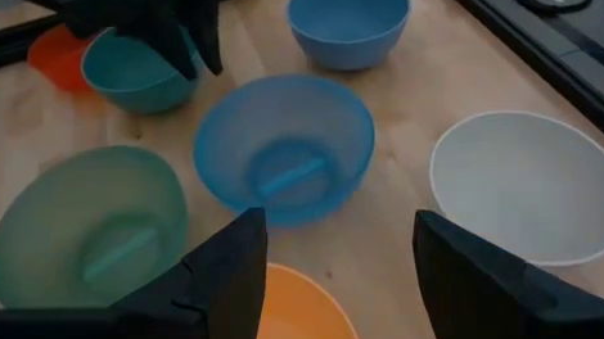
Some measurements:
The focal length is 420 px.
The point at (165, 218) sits 422 mm from the camera.
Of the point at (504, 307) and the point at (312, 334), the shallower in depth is the point at (504, 307).
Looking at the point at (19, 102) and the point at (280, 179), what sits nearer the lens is the point at (280, 179).
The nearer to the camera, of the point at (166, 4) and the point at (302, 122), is the point at (166, 4).
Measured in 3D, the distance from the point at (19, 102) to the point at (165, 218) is 328 mm.
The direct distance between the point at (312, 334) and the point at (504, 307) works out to 295 mm.
